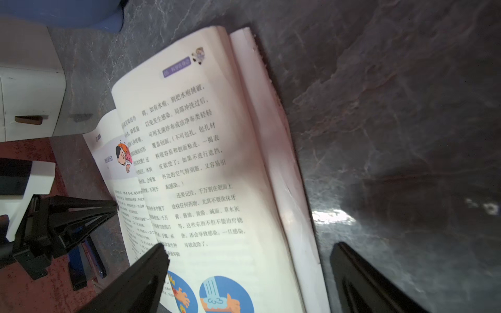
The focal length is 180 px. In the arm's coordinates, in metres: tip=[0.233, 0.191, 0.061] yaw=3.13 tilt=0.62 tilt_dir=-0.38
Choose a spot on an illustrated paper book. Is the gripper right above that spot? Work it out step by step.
Illustrated paper book: at (192, 150)
Where the gripper would land: (281, 213)
Offset right in the picture ≈ -0.063 m
Offset up in the picture ≈ 0.041 m
Picture right, in the arm's axes = (cos(yaw), sin(yaw)) = (cos(3.13), sin(3.13)) = (-1.000, 0.012)
Picture up, in the arm's axes = (-sin(yaw), cos(yaw)) = (-0.012, -1.000)
Move = offset right · picture right + offset up · picture up = -0.063 · (-1.000, 0.012) + 0.041 · (-0.012, -1.000) = (0.063, -0.042) m
Goal = tip + move = (0.233, 0.191) + (0.063, -0.042) = (0.296, 0.149) m
Length of the move = √(0.063² + (-0.042)²) = 0.076 m
Lined up (within 0.02 m)? 0.076 ≥ 0.02, so no
